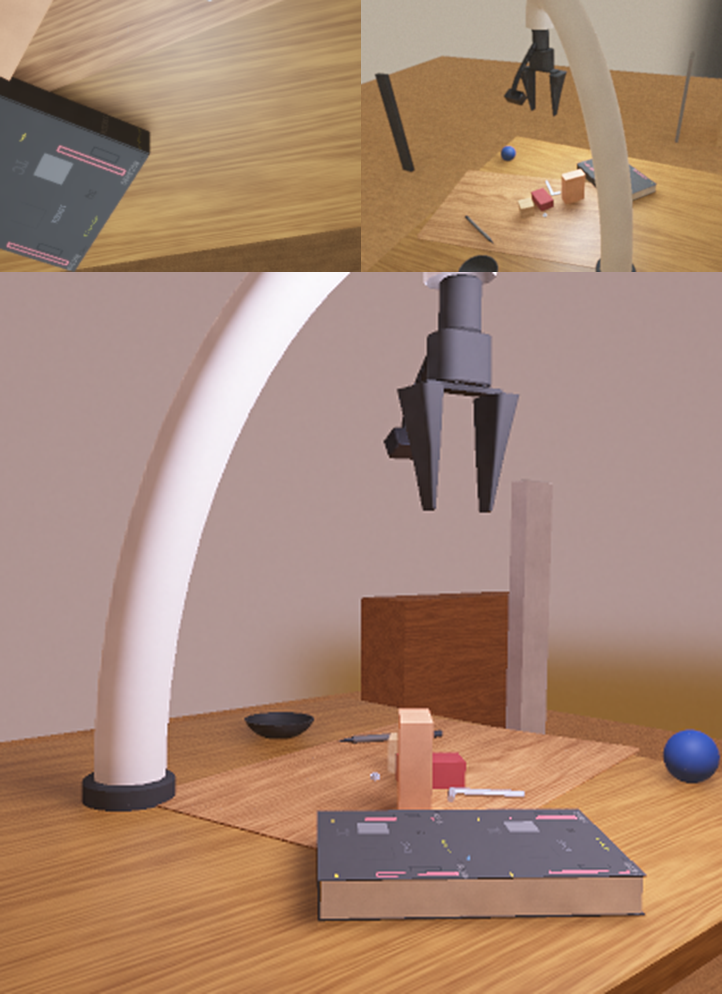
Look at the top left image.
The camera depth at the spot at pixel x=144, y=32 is 15.0 inches.
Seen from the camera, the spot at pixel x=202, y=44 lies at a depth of 15.4 inches.
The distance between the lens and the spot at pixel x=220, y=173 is 18.4 inches.
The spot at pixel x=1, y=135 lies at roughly 15.6 inches from the camera.
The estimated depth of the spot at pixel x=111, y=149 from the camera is 16.1 inches.
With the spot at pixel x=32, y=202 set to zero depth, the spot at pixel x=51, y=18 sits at -2.7 inches.
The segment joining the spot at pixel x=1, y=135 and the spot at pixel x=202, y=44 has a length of 6.4 inches.
